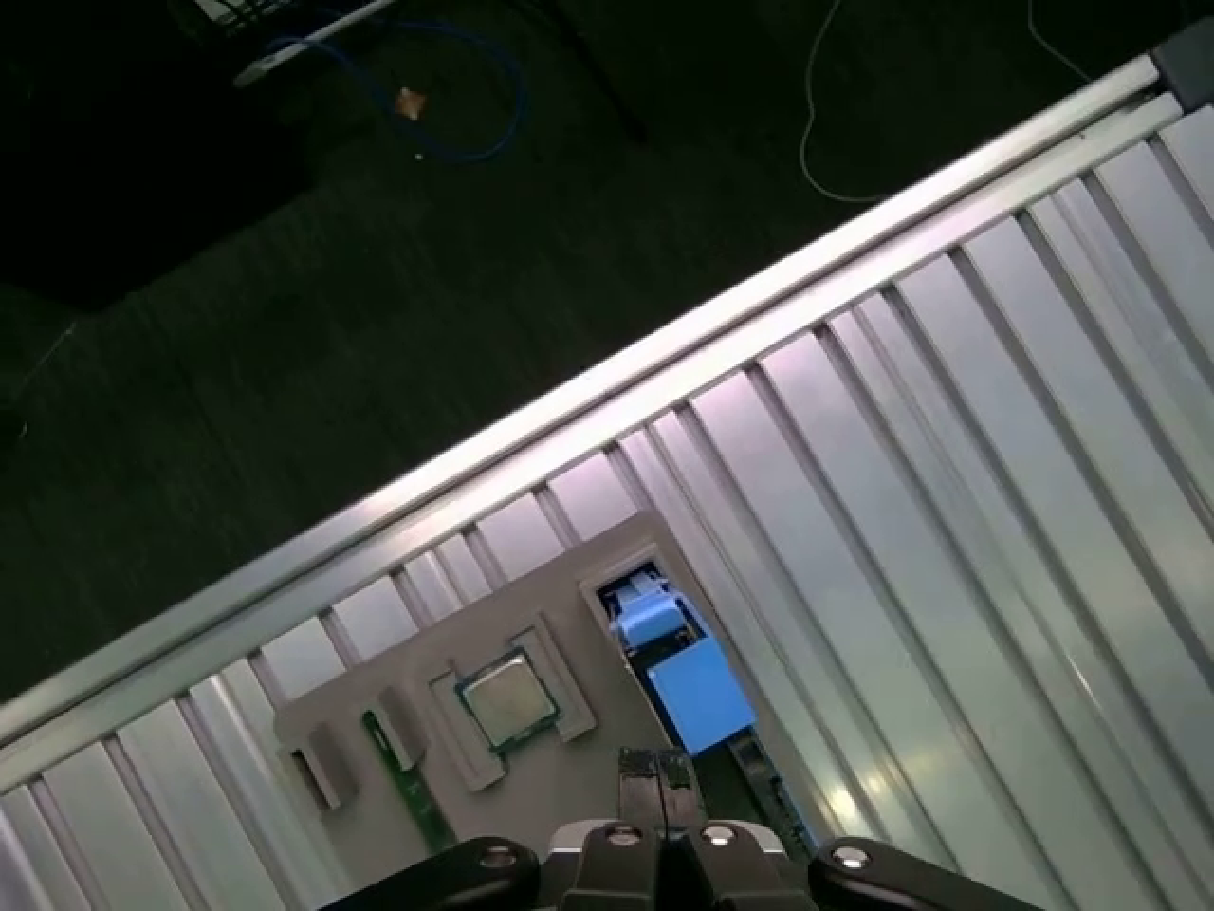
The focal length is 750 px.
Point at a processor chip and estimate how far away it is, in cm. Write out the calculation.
Pixel: (507, 701)
Endpoints: (488, 669), (529, 735)
Apparent size = sqrt((529 - 488)^2 + (735 - 669)^2) = 78 px
Real size ≈ 3.5 cm
Distance from the camera = focal length * real size / apparent size = 750 * 3.5 / 78 = 33.7 cm
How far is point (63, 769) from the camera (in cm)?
35.3
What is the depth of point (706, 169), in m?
1.20
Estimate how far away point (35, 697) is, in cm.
35.3
